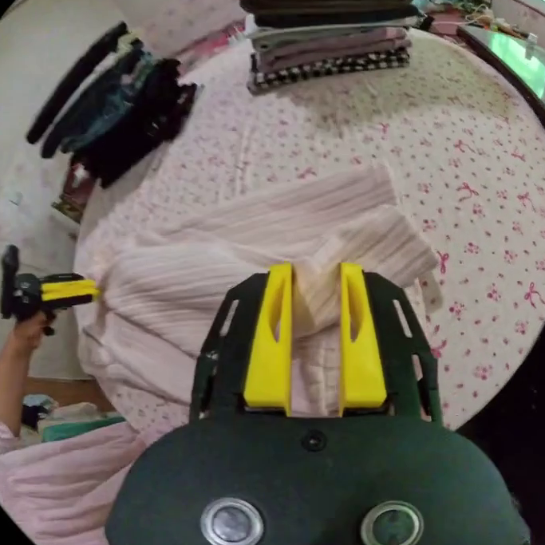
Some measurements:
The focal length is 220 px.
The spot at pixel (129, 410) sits 35 centimetres from the camera.
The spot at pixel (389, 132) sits 28 centimetres from the camera.
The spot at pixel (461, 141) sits 23 centimetres from the camera.
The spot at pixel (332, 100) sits 36 centimetres from the camera.
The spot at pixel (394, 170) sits 26 centimetres from the camera.
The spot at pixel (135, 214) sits 50 centimetres from the camera.
